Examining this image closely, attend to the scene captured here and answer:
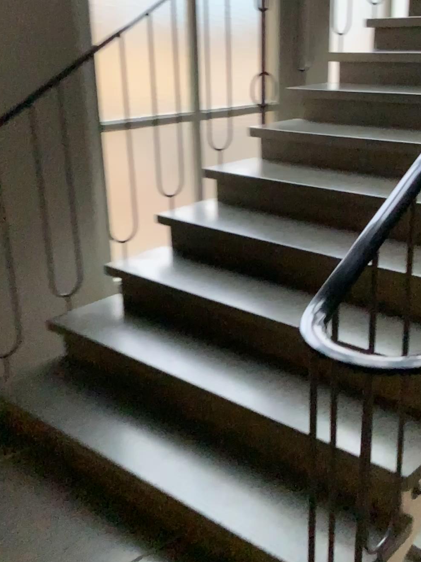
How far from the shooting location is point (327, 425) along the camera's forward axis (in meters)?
1.89

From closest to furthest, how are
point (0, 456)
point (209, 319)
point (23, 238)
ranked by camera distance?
point (0, 456), point (209, 319), point (23, 238)

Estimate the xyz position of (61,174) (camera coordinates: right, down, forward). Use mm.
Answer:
(-664, -472, 3049)

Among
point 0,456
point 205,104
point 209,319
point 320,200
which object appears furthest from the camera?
point 205,104

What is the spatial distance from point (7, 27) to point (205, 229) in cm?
114

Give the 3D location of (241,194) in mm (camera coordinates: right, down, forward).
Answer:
(140, -397, 3118)

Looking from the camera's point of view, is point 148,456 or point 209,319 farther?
point 209,319

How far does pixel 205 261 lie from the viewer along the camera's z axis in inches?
117

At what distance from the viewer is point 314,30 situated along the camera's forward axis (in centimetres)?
386

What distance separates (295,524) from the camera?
1803mm

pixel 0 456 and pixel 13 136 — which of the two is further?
pixel 13 136

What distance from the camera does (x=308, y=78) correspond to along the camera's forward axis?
12.2 ft

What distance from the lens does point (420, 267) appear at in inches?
79.8

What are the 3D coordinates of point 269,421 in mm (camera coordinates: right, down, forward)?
(176, 418, 2030)

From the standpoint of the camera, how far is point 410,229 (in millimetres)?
2184

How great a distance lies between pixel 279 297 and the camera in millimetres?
2516

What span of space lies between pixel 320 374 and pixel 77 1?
2208 millimetres

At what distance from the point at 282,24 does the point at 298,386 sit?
8.20ft

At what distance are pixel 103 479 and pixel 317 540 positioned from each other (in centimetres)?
78

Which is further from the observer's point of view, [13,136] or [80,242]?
[80,242]

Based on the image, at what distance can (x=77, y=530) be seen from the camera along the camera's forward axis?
2.06m

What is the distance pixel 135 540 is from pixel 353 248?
4.04ft

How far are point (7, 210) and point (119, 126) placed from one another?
739mm
